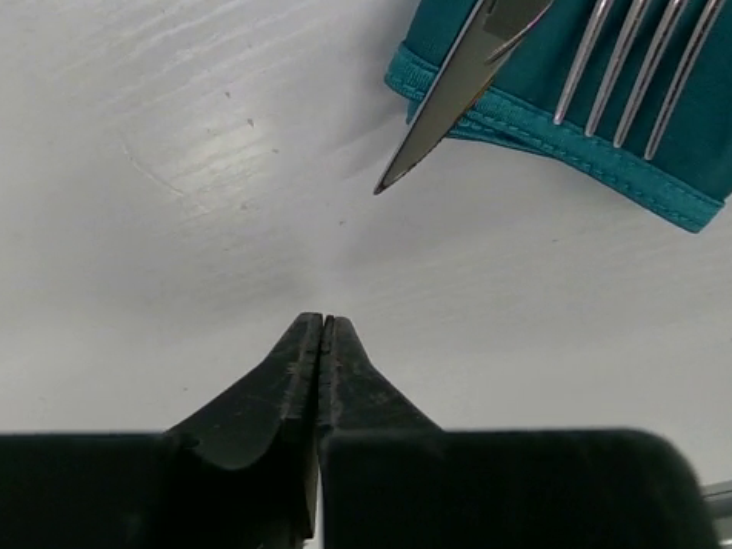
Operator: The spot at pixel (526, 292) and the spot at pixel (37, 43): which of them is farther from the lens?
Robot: spot at pixel (526, 292)
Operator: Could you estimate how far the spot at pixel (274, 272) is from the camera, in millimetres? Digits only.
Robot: 168
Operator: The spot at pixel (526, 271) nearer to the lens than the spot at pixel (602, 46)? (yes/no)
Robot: no
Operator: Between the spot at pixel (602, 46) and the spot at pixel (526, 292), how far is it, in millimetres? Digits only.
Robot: 72
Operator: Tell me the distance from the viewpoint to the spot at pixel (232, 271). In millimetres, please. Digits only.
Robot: 168
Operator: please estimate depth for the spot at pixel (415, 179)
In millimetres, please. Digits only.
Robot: 151
